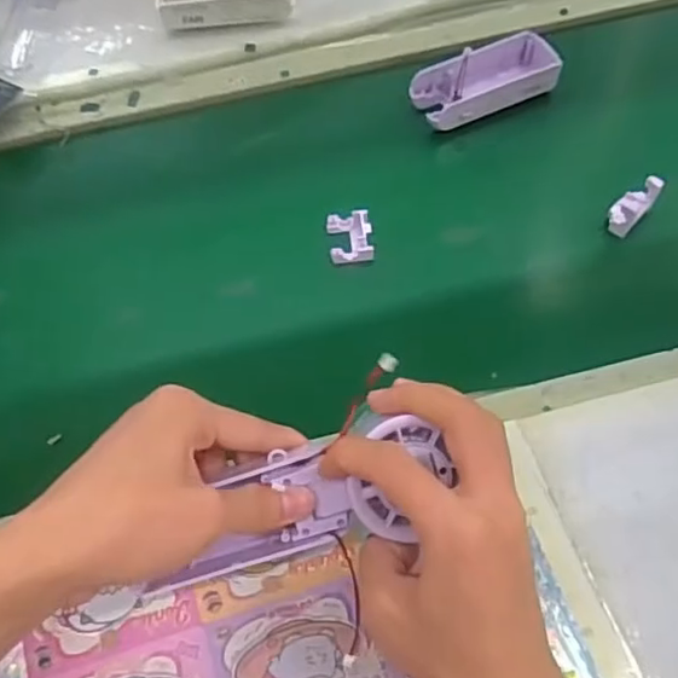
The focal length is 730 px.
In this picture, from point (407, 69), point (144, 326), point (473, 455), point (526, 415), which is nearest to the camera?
point (473, 455)

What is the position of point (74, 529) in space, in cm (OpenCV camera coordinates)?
(-9.8, 7.1, 26.5)

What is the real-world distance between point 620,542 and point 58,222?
438mm

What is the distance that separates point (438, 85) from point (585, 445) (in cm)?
30.5

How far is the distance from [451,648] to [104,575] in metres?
0.14

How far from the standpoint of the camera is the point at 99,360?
50.4 cm

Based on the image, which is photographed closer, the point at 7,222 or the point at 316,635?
the point at 316,635

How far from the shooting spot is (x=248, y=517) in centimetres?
31.1

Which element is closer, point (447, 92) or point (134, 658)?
point (134, 658)

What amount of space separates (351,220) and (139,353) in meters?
0.17

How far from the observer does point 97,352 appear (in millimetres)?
506

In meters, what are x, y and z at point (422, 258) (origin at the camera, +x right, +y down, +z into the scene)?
(0.058, -0.055, 0.510)

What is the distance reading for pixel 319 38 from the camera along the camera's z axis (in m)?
0.61

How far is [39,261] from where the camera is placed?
0.53 metres

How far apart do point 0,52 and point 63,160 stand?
0.381 ft

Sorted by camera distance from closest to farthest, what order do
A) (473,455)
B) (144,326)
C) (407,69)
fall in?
(473,455) → (144,326) → (407,69)

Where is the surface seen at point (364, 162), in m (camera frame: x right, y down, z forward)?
(0.019, -0.132, 0.562)

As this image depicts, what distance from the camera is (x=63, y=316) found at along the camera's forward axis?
515 mm

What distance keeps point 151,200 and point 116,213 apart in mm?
28

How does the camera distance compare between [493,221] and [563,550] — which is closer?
[563,550]

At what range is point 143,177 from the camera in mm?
560

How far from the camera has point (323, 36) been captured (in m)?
0.61

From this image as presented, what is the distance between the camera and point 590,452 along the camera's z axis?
1.378ft
